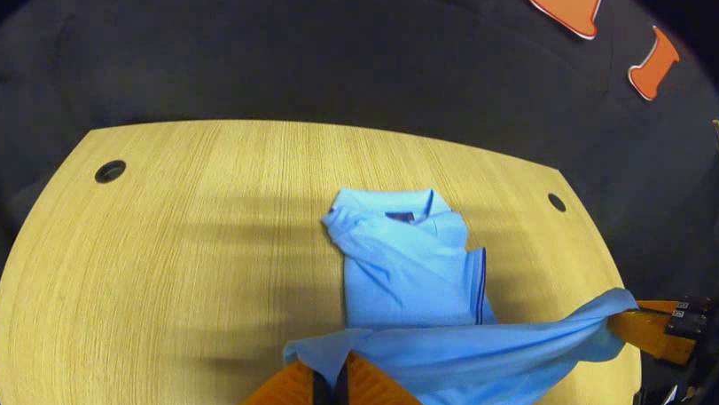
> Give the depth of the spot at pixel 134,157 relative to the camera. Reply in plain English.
The distance between the lens and the spot at pixel 134,157 is 0.347 metres.
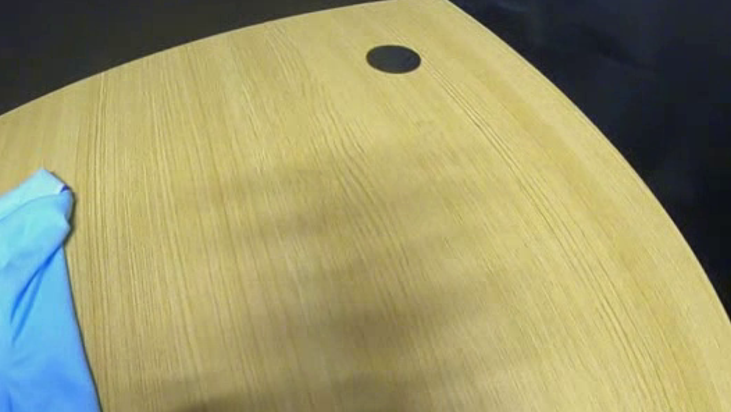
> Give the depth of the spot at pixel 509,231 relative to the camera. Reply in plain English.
The distance between the lens and the spot at pixel 509,231 is 0.307 metres.
